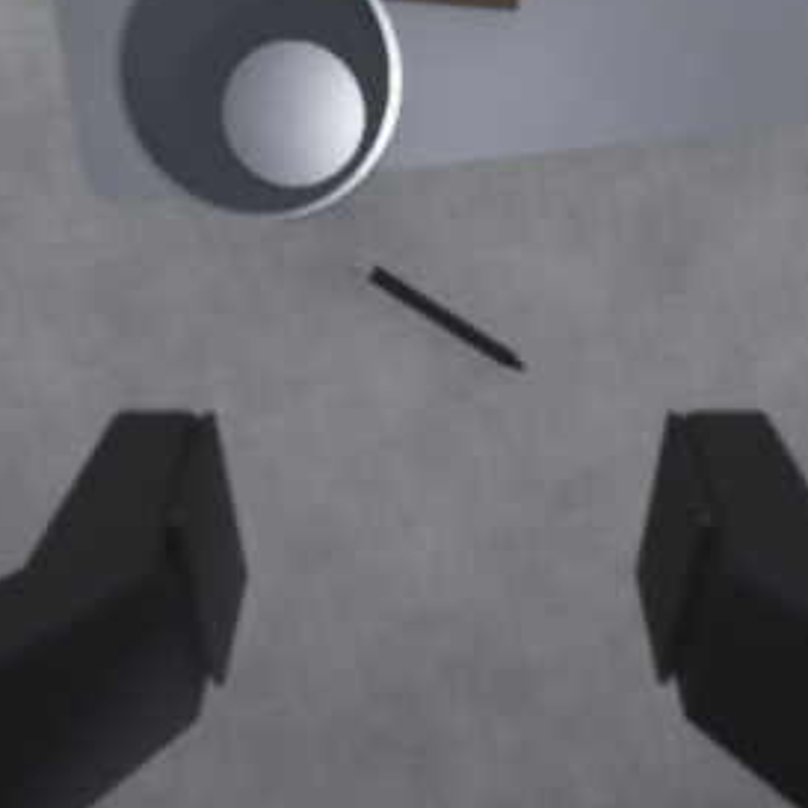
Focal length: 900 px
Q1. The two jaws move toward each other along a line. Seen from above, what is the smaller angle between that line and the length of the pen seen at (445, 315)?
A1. approx. 32 deg

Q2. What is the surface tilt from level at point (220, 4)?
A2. approx. 79 deg

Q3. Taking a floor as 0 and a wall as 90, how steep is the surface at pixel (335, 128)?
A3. approx. 0 deg

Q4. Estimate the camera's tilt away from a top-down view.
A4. approx. 10 deg

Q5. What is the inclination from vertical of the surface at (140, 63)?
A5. approx. 2 deg

